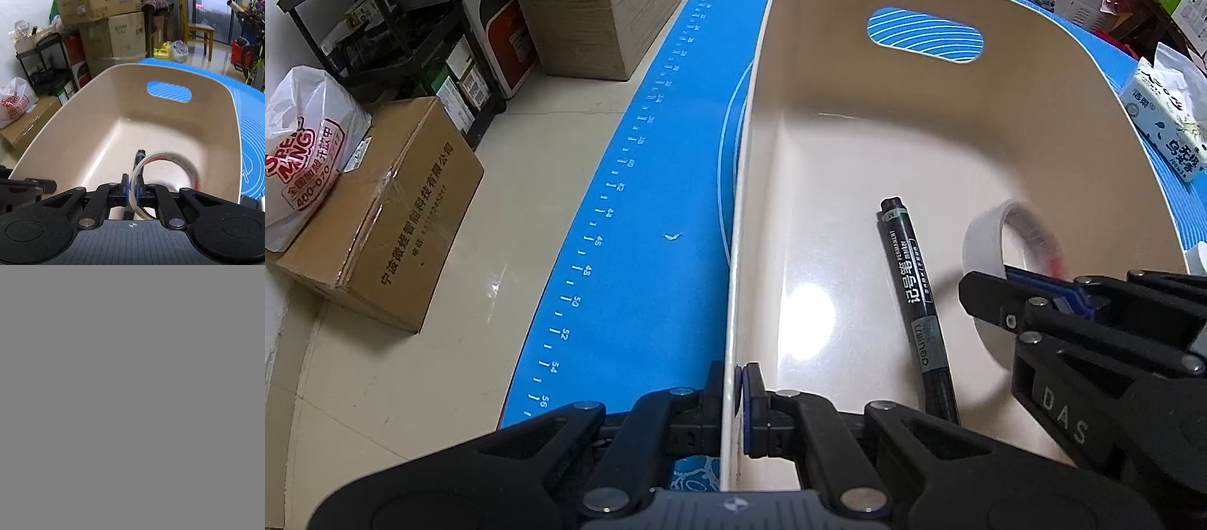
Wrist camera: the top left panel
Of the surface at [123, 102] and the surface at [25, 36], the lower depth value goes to the surface at [123, 102].
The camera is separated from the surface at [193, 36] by 63.9 inches.
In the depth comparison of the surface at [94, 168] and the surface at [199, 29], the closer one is the surface at [94, 168].
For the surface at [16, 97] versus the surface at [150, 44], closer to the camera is the surface at [16, 97].
